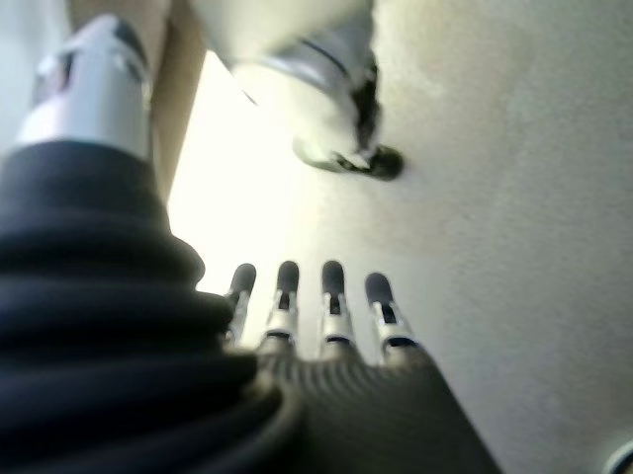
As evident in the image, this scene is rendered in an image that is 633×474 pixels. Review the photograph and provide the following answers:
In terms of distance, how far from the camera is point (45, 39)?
25.3cm

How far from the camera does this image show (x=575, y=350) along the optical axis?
49.4 centimetres

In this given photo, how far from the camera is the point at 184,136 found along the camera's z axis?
508 mm

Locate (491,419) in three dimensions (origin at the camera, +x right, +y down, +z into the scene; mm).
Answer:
(308, 332, 513)

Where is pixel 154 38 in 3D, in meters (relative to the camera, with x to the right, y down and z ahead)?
(-0.169, -0.206, 0.368)

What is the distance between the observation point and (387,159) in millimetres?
491

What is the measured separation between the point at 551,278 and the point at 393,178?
0.939 ft

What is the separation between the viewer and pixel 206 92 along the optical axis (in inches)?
20.33

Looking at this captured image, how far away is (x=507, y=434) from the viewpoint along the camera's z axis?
511 millimetres

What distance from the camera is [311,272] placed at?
0.524 metres

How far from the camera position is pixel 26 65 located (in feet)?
0.820

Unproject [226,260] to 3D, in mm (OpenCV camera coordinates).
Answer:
(-129, 80, 540)

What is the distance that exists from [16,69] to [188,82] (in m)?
0.232

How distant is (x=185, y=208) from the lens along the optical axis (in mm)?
543

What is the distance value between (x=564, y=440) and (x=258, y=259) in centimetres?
56.5
